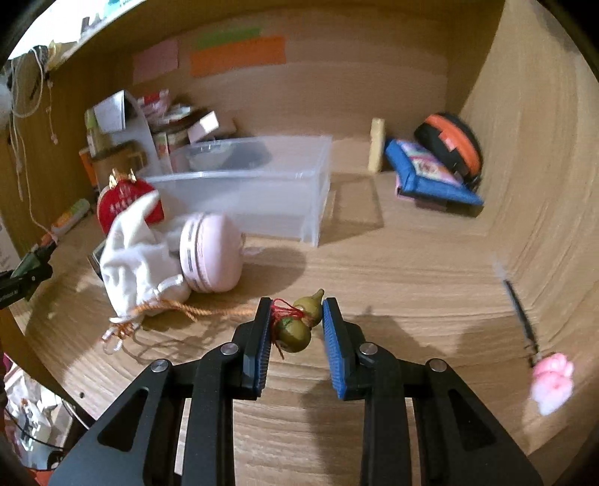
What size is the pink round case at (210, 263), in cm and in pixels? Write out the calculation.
Actual span ~ 5.9 cm
Edges: (210, 293), (211, 213)
Span in pixels = sqrt((211 - 210)**2 + (293 - 213)**2) = 80 px
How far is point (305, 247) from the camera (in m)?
0.229
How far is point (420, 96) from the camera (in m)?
0.321
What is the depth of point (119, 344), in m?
0.134
